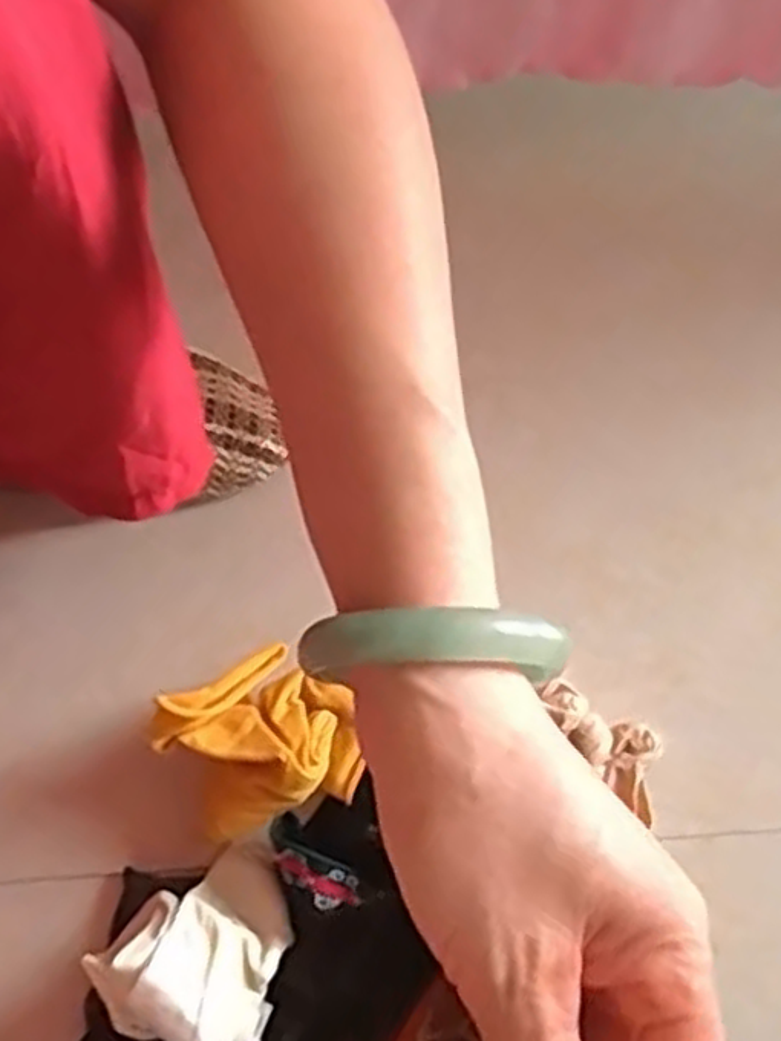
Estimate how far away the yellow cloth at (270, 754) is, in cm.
46.7
